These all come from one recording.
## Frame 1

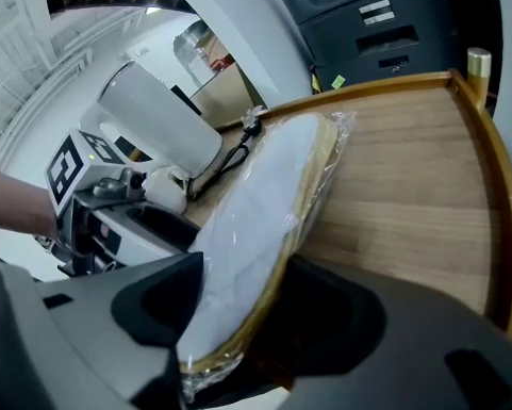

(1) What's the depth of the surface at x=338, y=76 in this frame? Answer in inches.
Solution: 18.0 in from the camera.
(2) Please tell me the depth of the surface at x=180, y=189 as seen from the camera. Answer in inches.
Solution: That's 11.3 in.
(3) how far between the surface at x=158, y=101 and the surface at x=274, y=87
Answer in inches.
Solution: 18.9 in
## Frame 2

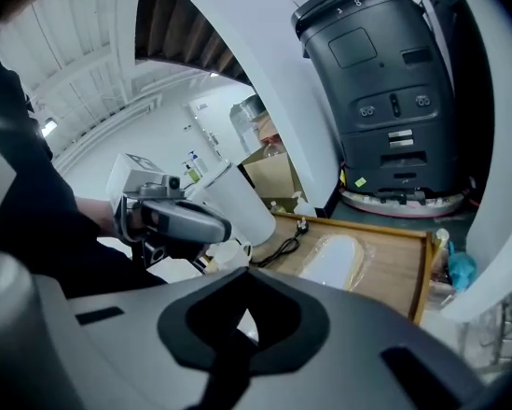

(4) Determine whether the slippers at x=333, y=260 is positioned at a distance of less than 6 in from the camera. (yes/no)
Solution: no
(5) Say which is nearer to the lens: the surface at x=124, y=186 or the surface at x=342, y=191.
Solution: That would be the surface at x=124, y=186.
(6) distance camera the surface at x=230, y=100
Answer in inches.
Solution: Close to 123.5 in.
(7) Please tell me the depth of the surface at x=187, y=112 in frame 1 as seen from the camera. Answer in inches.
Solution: About 11.2 in from the camera.
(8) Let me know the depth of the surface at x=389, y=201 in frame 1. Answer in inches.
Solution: Its depth is about 4.0 in.
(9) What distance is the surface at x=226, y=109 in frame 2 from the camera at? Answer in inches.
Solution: 123.3 in or so.
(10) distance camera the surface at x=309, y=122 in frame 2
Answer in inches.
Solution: 26.3 in from the camera.
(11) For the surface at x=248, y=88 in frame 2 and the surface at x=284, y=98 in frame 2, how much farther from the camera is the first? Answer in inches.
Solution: Depth difference is 107.5 in.
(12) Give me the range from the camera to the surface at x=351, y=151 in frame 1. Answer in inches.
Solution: I'd say 5.4 in.
